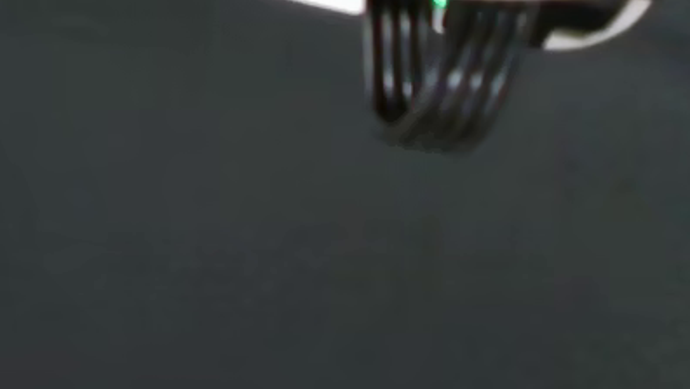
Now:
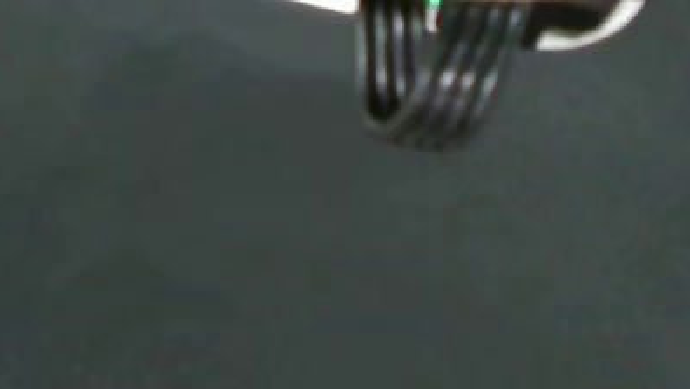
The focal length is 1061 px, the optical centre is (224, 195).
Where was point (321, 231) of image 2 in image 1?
[104, 88]
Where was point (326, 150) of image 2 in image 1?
[121, 17]
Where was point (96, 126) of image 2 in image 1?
out of view
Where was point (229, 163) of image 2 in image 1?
[31, 29]
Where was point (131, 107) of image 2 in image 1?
out of view
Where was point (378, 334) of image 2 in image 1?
[140, 178]
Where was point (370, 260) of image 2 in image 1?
[143, 114]
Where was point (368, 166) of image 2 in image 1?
[156, 31]
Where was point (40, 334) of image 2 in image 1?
out of view
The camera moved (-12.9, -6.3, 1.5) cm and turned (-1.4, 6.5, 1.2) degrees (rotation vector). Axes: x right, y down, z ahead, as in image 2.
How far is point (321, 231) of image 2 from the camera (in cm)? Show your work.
Same point in image 1: (104, 88)
Lens distortion: small
With the camera's turn undone = (104, 88) rotated by (1.4, -6.5, -1.2) degrees = (-23, 63)
Shift in x = -23 - 321 = -344 px
Pixels from centre = -23 - 224 = -247 px
Depth = (focal length * move right - pixels from centre * move ahead) / shift = (1061 * (-12.9) - (-247) * 1.5) / (-344) = (-13686.9 - (-370.5)) / (-344) = -13316.4 / (-344) = 38.7 cm
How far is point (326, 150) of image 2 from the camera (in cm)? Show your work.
Same point in image 1: (121, 17)
Lens distortion: small
With the camera's turn undone = (121, 17) rotated by (1.4, -6.5, -1.2) degrees = (-7, -10)
Shift in x = -7 - 326 = -333 px
Pixels from centre = -7 - 224 = -231 px
Depth = (focal length * move right - pixels from centre * move ahead) / shift = (1061 * (-12.9) - (-231) * 1.5) / (-333) = (-13686.9 - (-346.5)) / (-333) = -13340.4 / (-333) = 40.1 cm
